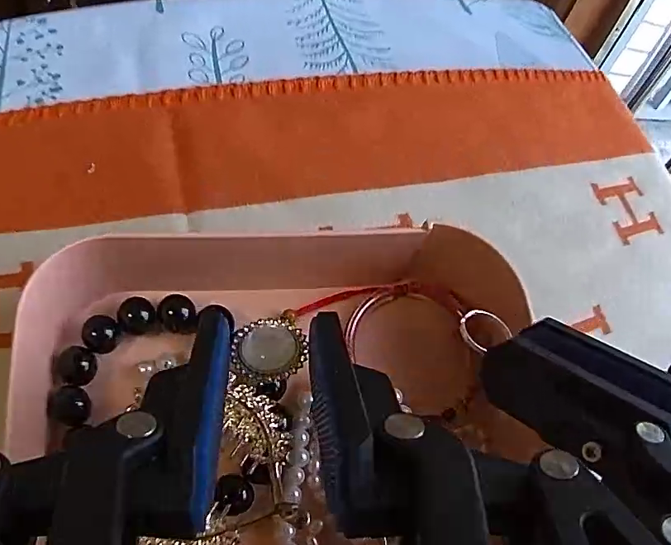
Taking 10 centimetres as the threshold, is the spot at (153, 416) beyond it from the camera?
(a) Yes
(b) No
b

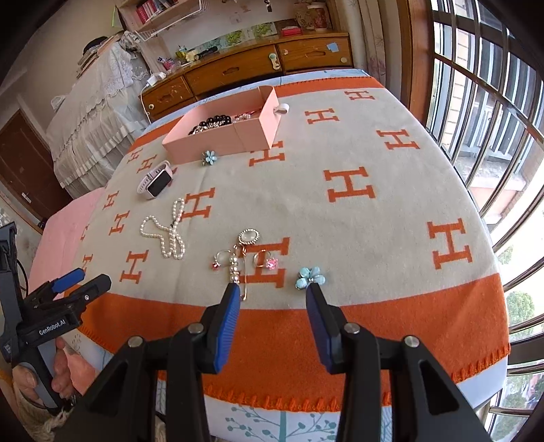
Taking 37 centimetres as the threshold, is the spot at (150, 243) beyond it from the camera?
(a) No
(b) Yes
a

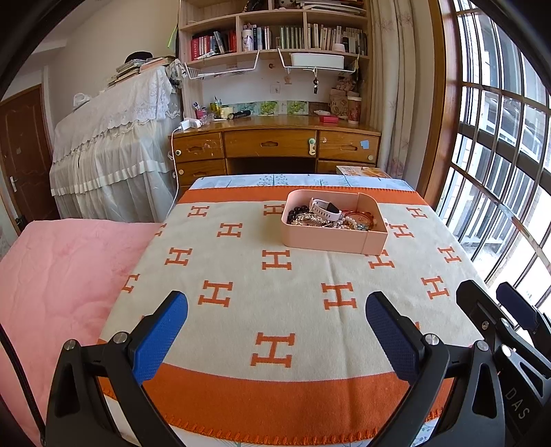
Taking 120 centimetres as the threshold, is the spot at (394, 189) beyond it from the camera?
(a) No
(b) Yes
a

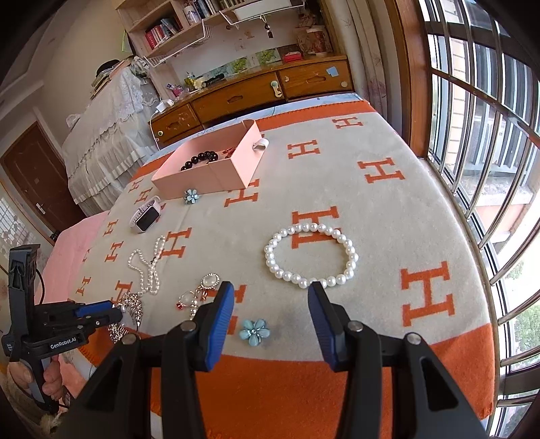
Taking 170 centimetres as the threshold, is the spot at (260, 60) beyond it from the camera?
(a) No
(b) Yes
a

